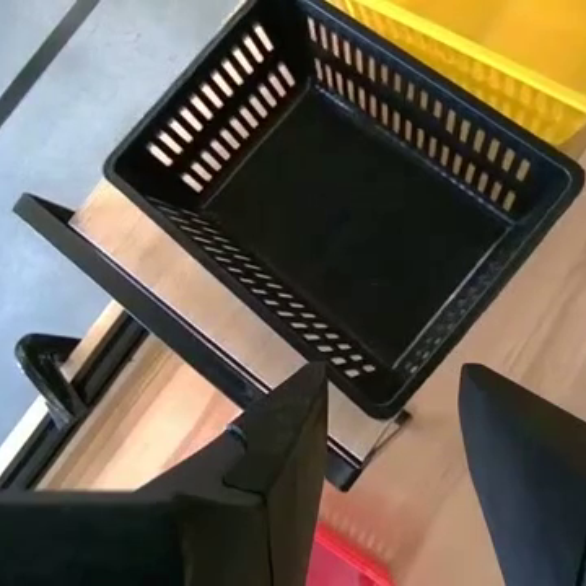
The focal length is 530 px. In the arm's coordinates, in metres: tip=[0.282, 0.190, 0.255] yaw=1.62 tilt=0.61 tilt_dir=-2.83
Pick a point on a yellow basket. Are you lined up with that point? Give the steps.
Yellow basket: pixel (549, 57)
Spot straight below the gripper: (424, 403)
Offset right in the picture ≈ 0.063 m
Offset up in the picture ≈ 0.166 m
Picture right, in the arm's axes = (cos(yaw), sin(yaw)) = (cos(1.62), sin(1.62)) = (-0.049, 0.999)
Picture up, in the arm's axes = (-sin(yaw), cos(yaw)) = (-0.999, -0.049)
Move = offset right · picture right + offset up · picture up = 0.063 · (-0.049, 0.999) + 0.166 · (-0.999, -0.049) = (-0.169, 0.055) m
New position = tip + move = (0.282, 0.190) + (-0.169, 0.055) = (0.113, 0.245) m
Distance to move = √((-0.169)² + 0.055²) = 0.178 m
Lined up (within 0.02 m)? 0.178 ≥ 0.02, so no
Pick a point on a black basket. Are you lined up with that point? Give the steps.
Black basket: pixel (354, 192)
Spot straight below the gripper: (424, 403)
Offset right in the picture ≈ -0.032 m
Offset up in the picture ≈ 0.099 m
Picture right, in the arm's axes = (cos(yaw), sin(yaw)) = (cos(1.62), sin(1.62)) = (-0.049, 0.999)
Picture up, in the arm's axes = (-sin(yaw), cos(yaw)) = (-0.999, -0.049)
Move = offset right · picture right + offset up · picture up = -0.032 · (-0.049, 0.999) + 0.099 · (-0.999, -0.049) = (-0.097, -0.037) m
New position = tip + move = (0.282, 0.190) + (-0.097, -0.037) = (0.185, 0.153) m
Distance to move = √((-0.097)² + (-0.037)²) = 0.104 m
Lined up (within 0.02 m)? 0.104 ≥ 0.02, so no
